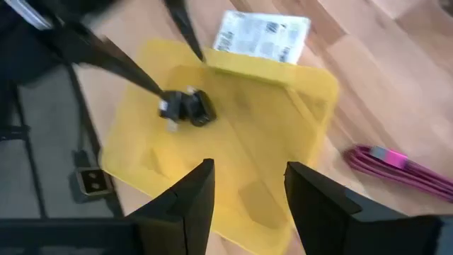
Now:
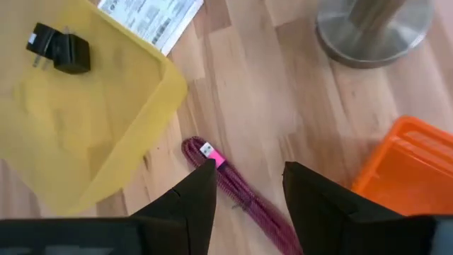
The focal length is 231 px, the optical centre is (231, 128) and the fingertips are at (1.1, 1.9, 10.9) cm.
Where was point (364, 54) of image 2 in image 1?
out of view
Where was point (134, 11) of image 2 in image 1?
[249, 52]
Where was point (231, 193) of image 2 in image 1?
[426, 187]
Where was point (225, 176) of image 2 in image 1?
[412, 173]
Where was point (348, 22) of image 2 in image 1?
out of view
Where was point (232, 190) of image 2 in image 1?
[427, 184]
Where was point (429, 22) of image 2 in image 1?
out of view
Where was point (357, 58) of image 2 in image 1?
out of view
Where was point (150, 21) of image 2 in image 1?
[267, 55]
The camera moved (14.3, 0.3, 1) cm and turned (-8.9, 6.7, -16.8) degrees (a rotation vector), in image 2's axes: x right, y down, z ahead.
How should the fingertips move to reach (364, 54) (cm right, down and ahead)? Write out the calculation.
Same point in image 1: out of view, so can't triangulate
Depth by eye ≈ 21.7 cm
Right of the camera ≈ 12.6 cm
Down from the camera ≈ -7.1 cm
Offset = (right, down, depth) − fingertips = (12.6, -7.1, 21.7) − (1.1, 1.9, 10.9) = (11.5, -9.0, 10.8) cm
Between the fingers? no
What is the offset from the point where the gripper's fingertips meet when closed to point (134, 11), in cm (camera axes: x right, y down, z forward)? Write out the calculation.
Same point in image 1: (249, 52)
Lens distortion: small
Corrected for the turn = (249, 52) rotated by (8.9, -6.7, 16.8) degrees = (250, 16)
Shift in x = 250 − 134 = 116 px
Pixels from centre = 250 − 231 = 19 px
Depth = (focal length × move right − pixels from centre × move ahead) ÷ shift = (231 × 14.3 − 19 × 1) ÷ 116 = (3303.3 − 19) ÷ 116 = 3284.3 ÷ 116 = 28.3 cm
Right of the camera ≈ -12.1 cm
Down from the camera ≈ -14.5 cm
Offset = (right, down, depth) − fingertips = (-12.1, -14.5, 28.3) − (1.1, 1.9, 10.9) = (-13.2, -16.4, 17.4) cm
Between the fingers? no
